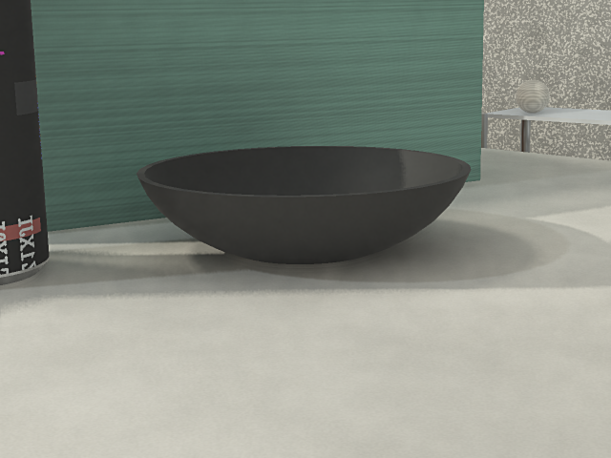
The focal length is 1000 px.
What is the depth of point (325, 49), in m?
0.50
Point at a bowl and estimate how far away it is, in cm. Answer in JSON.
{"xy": [304, 217], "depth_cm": 34.5}
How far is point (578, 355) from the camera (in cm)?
27.8
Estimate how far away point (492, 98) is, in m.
3.05
